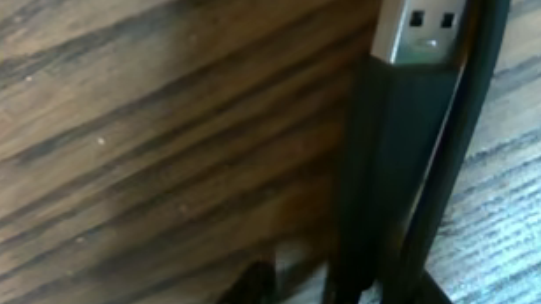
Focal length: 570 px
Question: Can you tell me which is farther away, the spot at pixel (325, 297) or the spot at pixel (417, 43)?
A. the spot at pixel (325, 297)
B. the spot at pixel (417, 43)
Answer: A. the spot at pixel (325, 297)

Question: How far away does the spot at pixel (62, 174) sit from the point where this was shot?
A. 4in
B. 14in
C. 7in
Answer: A. 4in

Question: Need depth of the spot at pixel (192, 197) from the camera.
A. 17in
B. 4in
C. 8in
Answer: B. 4in

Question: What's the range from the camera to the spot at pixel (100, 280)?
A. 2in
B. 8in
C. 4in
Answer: C. 4in

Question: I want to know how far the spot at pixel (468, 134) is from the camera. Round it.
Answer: 3in

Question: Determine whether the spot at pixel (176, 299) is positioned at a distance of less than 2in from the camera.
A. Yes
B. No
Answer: B. No

